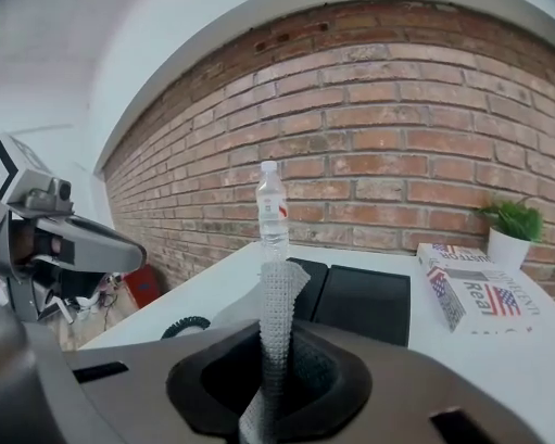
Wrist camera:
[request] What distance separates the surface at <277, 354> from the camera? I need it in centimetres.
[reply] 7.1
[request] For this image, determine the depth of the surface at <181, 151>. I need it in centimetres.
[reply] 62.6
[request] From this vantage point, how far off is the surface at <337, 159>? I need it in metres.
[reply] 0.381
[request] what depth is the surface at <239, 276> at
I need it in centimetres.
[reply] 33.1
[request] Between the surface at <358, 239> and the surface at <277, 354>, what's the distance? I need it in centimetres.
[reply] 38.9
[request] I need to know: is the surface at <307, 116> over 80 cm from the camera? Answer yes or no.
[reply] no
